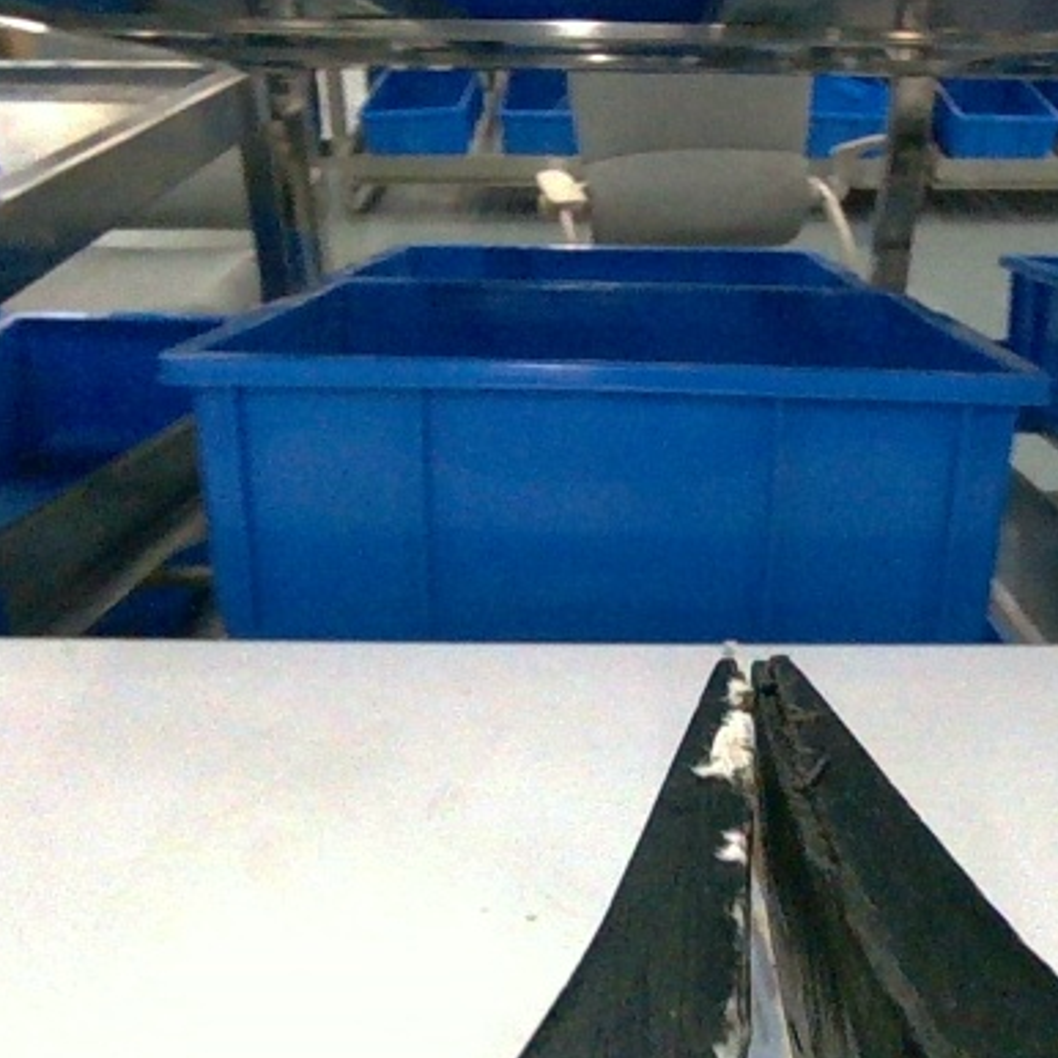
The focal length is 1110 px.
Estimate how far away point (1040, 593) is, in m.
0.743
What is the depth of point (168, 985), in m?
0.377
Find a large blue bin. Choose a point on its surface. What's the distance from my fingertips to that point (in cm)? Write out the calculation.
Where the fingertips would meet: at (746, 696), depth ≈ 10.0 cm
Large blue bin: at (481, 461), depth ≈ 58.5 cm
Forward = object depth − fingertip depth = 58.5 − 10.0 = 48.5 cm
Right of the fingertips ≈ -9.8 cm
Down from the fingertips ≈ -1.5 cm
Distance = √(forward² + right² + down²) = √(48.5² + (-9.8)² + (-1.5)²) = 49.5 cm
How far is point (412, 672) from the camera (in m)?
0.528
